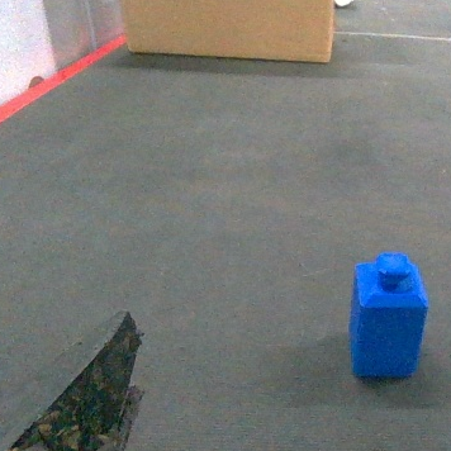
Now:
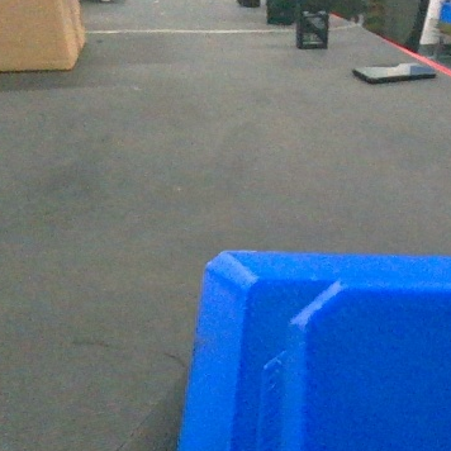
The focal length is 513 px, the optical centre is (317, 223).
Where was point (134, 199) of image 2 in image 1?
[407, 173]
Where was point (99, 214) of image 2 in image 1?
[381, 181]
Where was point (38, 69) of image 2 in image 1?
[303, 60]
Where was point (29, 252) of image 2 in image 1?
[334, 201]
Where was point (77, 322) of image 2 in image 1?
hidden
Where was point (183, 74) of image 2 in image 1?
[424, 74]
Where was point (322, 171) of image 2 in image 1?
out of view
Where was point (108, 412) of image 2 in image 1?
hidden
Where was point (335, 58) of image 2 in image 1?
out of view
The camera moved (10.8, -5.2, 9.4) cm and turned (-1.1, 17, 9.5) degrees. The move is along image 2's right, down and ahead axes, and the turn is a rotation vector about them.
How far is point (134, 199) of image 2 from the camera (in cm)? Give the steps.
Match in image 1: (407, 173)
Lens distortion: small
Without the rotation = (407, 173) rotated by (1.1, -17, -9.5) degrees = (244, 162)
Shift in x = 244 − 134 = 110 px
Pixels from centre = 244 − 317 = -73 px
Depth = (focal length × move right − pixels from centre × move ahead) ÷ shift = (513 × 10.8 − (-73) × 9.4) ÷ 110 = (5540.4 − (-686.2)) ÷ 110 = 6226.6 ÷ 110 = 56.6 cm
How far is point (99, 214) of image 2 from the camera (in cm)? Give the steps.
Match in image 1: (381, 181)
Lens distortion: small
Without the rotation = (381, 181) rotated by (1.1, -17, -9.5) degrees = (219, 173)
Shift in x = 219 − 99 = 120 px
Pixels from centre = 219 − 317 = -98 px
Depth = (focal length × move right − pixels from centre × move ahead) ÷ shift = (513 × 10.8 − (-98) × 9.4) ÷ 120 = (5540.4 − (-921.2)) ÷ 120 = 6461.6 ÷ 120 = 53.8 cm
